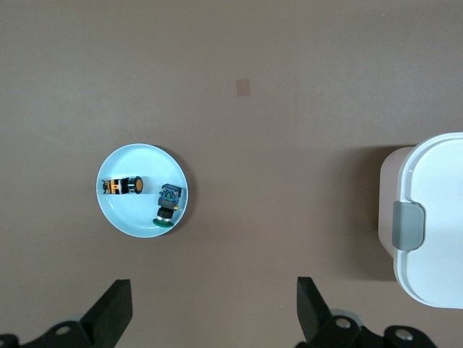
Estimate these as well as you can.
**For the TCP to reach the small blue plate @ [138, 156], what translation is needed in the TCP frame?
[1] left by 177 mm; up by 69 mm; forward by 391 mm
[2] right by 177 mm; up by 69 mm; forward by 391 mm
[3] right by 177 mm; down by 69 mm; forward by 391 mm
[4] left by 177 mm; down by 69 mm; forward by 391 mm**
1

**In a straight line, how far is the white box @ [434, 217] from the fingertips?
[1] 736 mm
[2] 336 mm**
2

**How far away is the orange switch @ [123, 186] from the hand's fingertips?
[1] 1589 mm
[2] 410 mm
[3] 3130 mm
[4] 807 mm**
2

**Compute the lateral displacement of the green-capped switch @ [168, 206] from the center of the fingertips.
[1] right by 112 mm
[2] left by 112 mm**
2

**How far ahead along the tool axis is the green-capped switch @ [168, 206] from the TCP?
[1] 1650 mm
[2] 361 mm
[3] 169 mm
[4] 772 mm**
2

